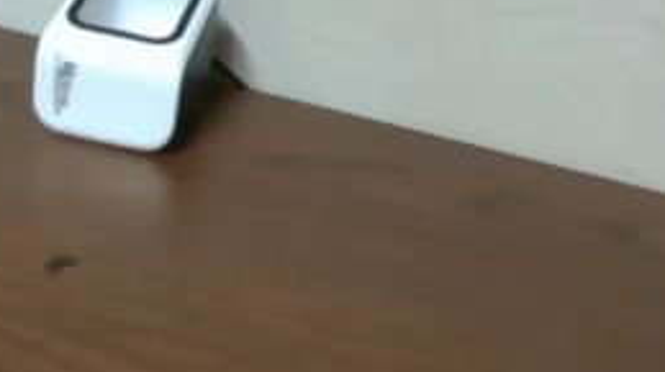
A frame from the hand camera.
Prompt: Which has more distance from the camera: the surface at (473, 16) or the surface at (247, 250)?
Response: the surface at (473, 16)

Prompt: distance from camera to the surface at (458, 88) (mm)? A rough figure will do.
Response: 596 millimeters

Prompt: Report the depth value at the surface at (347, 234). Answer in mm. A rough figure will do.
Response: 475 millimeters

Prompt: Calculate the distance from the surface at (347, 234) to the surface at (519, 93). Answer in mm. A rough figure will do.
Response: 191 millimeters

